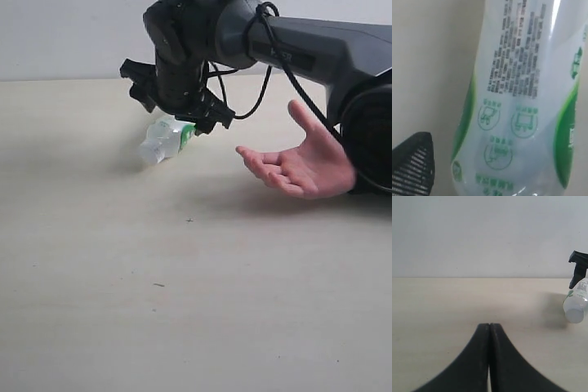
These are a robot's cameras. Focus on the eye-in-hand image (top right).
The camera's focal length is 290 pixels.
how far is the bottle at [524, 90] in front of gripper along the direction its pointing 0.019 m
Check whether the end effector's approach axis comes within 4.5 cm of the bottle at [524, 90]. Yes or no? yes
